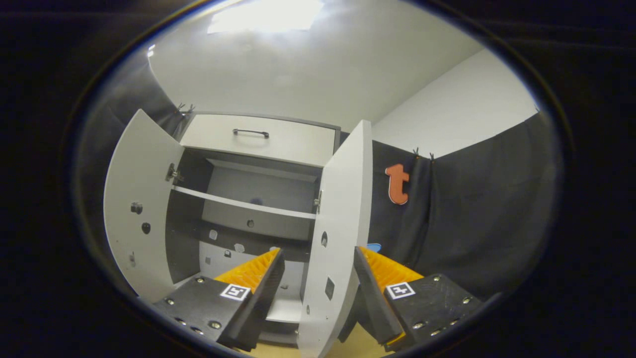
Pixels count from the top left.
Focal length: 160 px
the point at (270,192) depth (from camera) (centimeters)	64
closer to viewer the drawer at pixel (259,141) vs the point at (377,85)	drawer at pixel (259,141)
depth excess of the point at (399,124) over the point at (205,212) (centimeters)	125
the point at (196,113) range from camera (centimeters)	39
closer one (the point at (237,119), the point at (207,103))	point at (237,119)
